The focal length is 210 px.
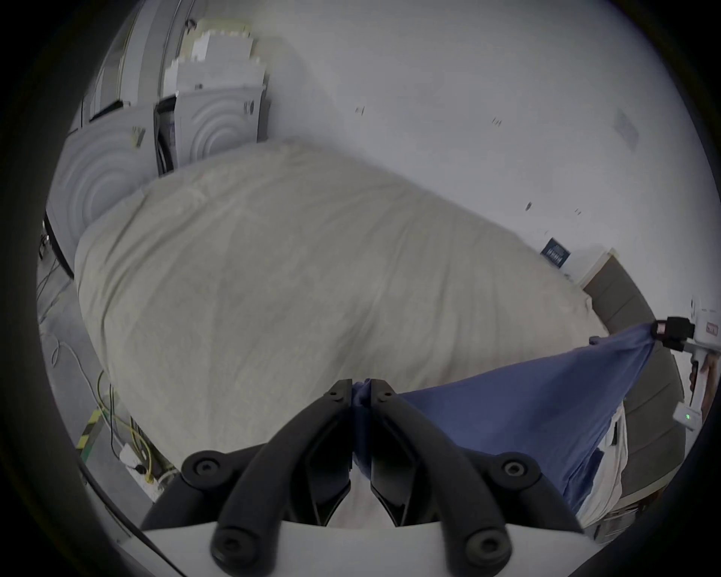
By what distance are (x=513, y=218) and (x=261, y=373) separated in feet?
3.950

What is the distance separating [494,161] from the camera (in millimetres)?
755

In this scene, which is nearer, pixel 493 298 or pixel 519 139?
pixel 493 298

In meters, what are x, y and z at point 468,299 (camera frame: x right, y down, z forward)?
(0.232, 0.023, 0.427)

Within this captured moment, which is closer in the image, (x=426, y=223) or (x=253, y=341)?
(x=253, y=341)

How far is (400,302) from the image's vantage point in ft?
1.213

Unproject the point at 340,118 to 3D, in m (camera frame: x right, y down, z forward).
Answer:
(-0.113, -0.911, 0.892)

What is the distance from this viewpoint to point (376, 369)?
0.922 ft

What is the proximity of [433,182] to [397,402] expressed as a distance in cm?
110.2

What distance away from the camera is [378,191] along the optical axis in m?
0.689

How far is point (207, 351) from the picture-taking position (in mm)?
229

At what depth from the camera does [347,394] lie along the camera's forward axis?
0.093 metres

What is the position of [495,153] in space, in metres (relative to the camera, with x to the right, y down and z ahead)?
(0.625, -0.630, 0.728)

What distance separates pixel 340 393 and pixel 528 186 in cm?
117.9

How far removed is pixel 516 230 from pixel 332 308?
42.91 inches

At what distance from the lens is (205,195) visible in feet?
1.468

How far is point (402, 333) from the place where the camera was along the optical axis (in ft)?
1.081

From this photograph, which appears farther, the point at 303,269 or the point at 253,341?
the point at 303,269

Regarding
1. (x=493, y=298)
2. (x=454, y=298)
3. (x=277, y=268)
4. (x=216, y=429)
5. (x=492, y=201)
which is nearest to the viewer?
(x=216, y=429)

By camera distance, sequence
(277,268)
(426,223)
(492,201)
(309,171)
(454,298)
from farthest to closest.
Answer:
(492,201)
(309,171)
(426,223)
(454,298)
(277,268)

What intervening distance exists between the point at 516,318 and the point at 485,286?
0.117 metres

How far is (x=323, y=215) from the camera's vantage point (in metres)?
0.494

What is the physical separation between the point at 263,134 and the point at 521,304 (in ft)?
5.303
